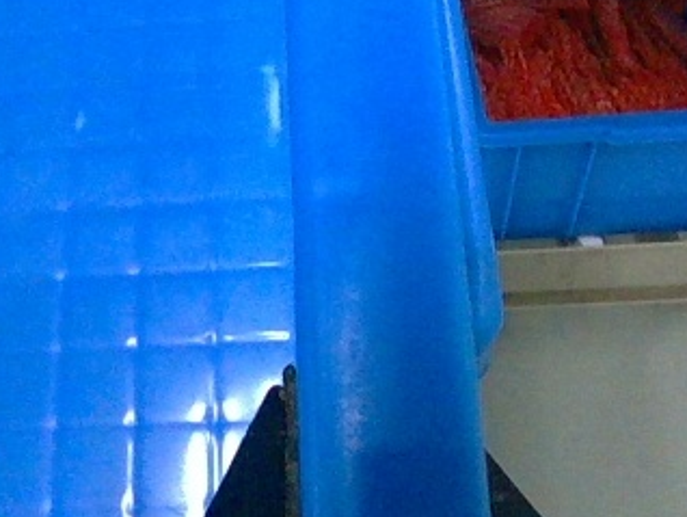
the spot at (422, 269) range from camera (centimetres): 7.9
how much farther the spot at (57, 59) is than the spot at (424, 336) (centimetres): 18.9
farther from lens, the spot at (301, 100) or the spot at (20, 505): spot at (20, 505)
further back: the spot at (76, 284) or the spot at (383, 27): spot at (76, 284)
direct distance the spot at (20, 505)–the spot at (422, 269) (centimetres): 18.4
